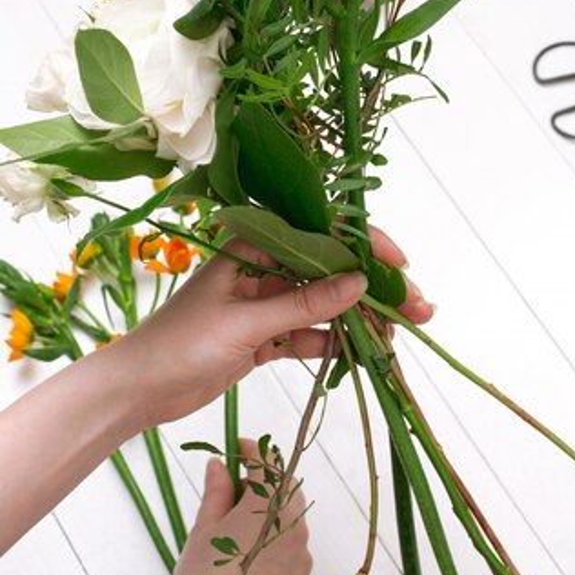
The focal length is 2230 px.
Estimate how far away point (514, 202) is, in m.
1.72
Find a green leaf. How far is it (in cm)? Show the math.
Pixel: (290, 242)
Edges: (219, 211), (357, 268)
Size in pixels = √((357 − 219)² + (268 − 211)²) = 149 px
True size ≈ 7.9 cm
Depth = focal length × true size / size in pixels = 2230 × 7.9 / 149 = 118.2 cm
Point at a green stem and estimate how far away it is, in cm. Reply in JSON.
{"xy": [515, 408], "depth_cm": 126.5}
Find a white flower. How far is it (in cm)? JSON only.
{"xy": [153, 60], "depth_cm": 109.1}
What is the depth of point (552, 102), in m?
1.77
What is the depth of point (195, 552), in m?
1.50
